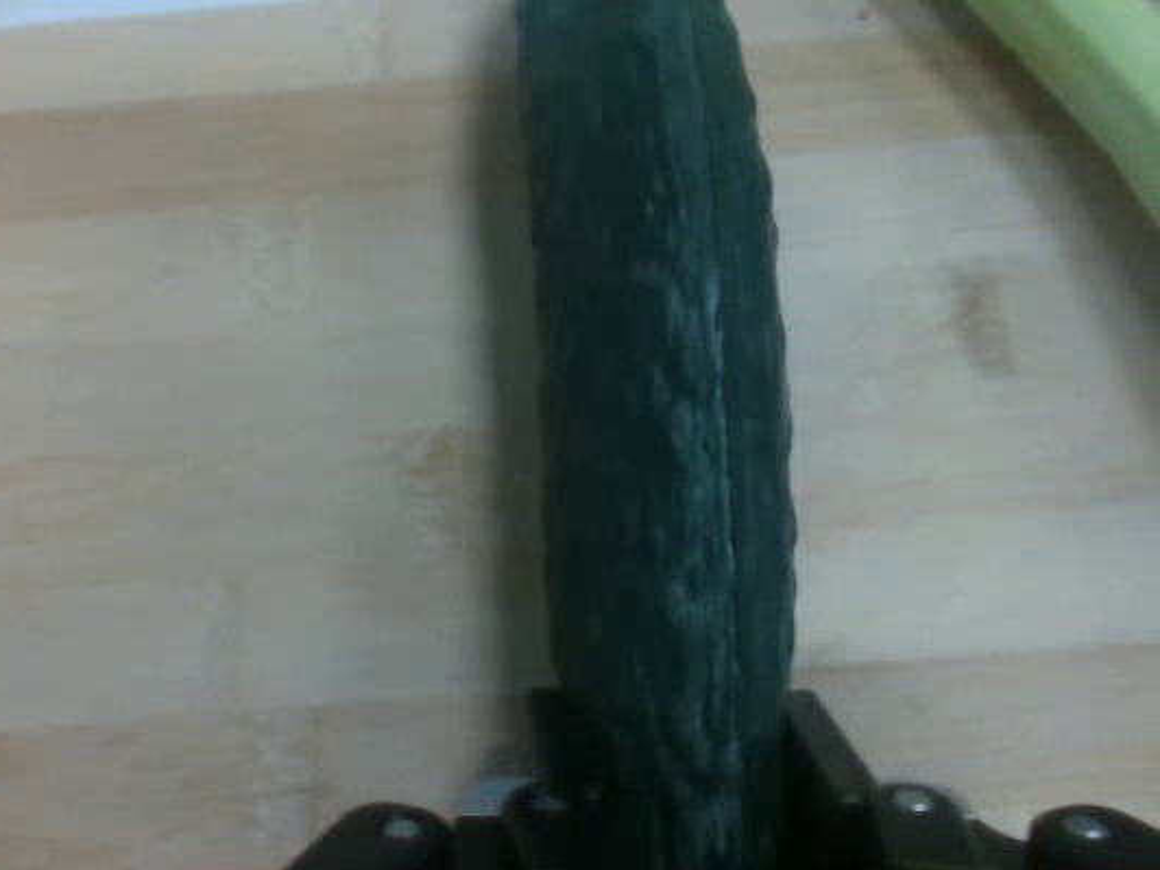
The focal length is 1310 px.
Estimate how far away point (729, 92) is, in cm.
18.8
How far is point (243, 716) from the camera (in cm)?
21.9
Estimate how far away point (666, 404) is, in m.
0.170
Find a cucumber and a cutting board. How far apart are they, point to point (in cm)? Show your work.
Cucumber: at (663, 437), depth ≈ 16.9 cm
Cutting board: at (114, 480), depth ≈ 23.1 cm
Offset in the image plane ≈ 8.7 cm
Depth offset = 23.1 − 16.9 = 6.2 cm
Straight-line distance = √(offset in the image plane² + depth offset²) = √(8.7² + 6.2²) = 10.7 cm
